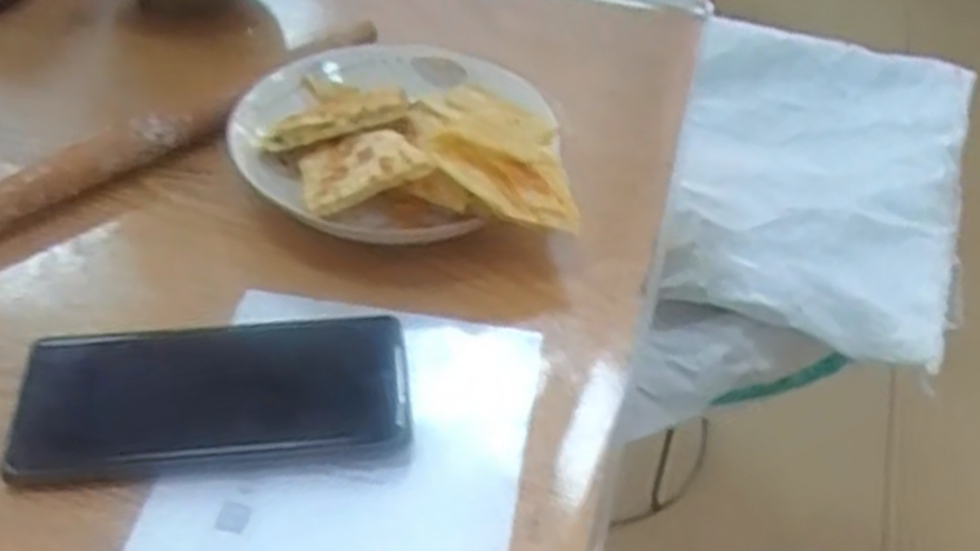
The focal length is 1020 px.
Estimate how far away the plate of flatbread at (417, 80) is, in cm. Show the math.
Edges: (228, 124), (556, 124)
Physical size ≈ 18.4 cm
Size in pixels = 556 - 228 = 328 px
Depth = focal length * physical size / size in pixels = 1020 * 18.4 / 328 = 57.2 cm
